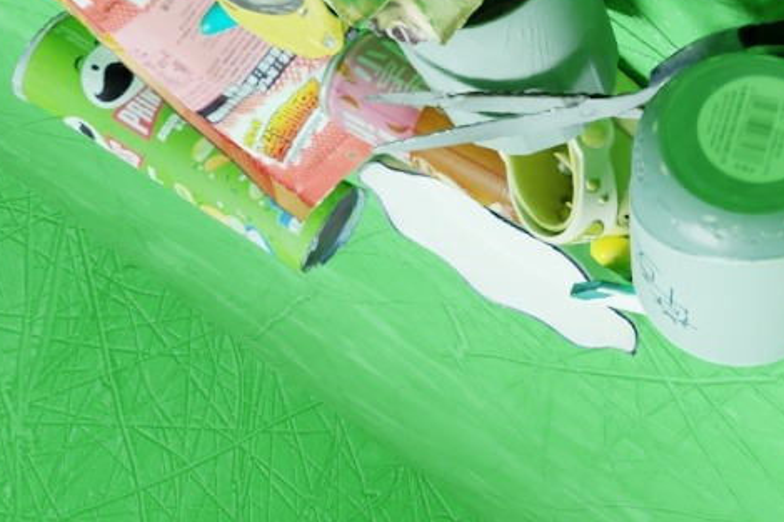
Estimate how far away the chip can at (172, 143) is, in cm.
101.5
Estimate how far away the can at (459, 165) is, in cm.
80.7
